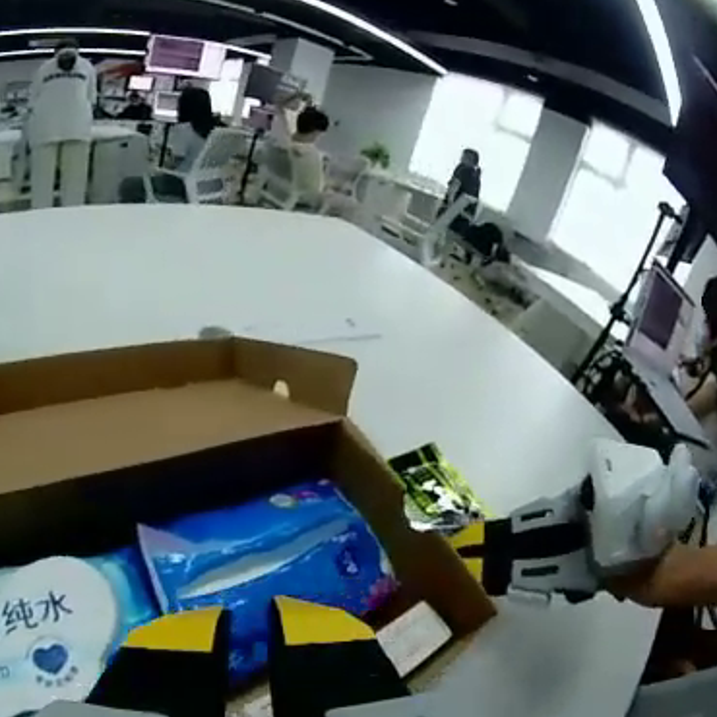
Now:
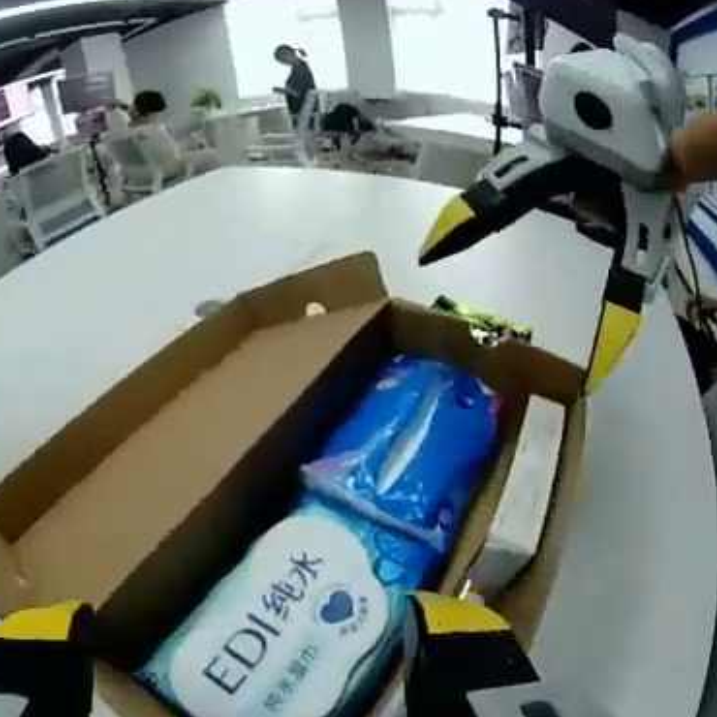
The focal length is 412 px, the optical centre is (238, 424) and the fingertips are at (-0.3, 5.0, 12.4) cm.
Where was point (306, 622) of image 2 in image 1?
[19, 648]
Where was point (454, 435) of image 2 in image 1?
[305, 590]
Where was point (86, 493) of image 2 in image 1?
out of view
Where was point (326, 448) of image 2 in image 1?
[175, 523]
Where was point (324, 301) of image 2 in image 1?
[292, 385]
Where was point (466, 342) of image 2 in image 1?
[394, 508]
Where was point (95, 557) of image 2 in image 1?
out of view
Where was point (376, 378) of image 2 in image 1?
[282, 488]
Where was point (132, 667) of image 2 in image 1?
out of view
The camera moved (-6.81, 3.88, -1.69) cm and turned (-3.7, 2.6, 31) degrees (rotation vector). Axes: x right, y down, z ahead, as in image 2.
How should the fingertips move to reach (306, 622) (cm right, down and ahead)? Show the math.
Same point in image 1: (19, 648)
Lens distortion: too large to triangulate
Depth: about 16.0 cm
Right of the camera: about 2.9 cm
Down from the camera: about 8.5 cm
From the fingertips = (right, down, depth) - fingertips = (2.9, 8.5, 16.0) - (-0.3, 5.0, 12.4) = (3.2, 3.5, 3.6) cm
Between the fingers? no
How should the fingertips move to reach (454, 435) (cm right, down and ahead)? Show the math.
Same point in image 1: (305, 590)
Lens distortion: too large to triangulate
Depth: about 22.3 cm
Right of the camera: about 13.0 cm
Down from the camera: about 0.6 cm
From the fingertips = (right, down, depth) - fingertips = (13.0, 0.6, 22.3) - (-0.3, 5.0, 12.4) = (13.3, -4.4, 9.9) cm
Between the fingers? no
